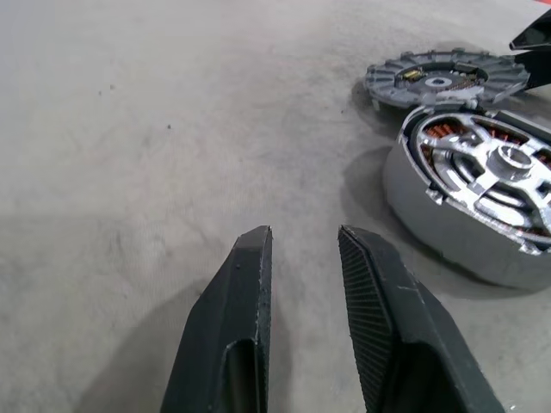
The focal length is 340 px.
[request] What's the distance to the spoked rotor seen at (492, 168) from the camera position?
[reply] Looks like 13.1 centimeters.
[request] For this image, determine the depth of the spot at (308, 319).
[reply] The depth is 10.3 centimeters.
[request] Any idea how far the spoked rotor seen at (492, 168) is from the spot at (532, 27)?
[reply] They're about 14.8 centimeters apart.
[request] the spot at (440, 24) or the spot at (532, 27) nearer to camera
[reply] The spot at (532, 27) sits closer.
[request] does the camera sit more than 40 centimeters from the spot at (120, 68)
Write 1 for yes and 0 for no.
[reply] 0
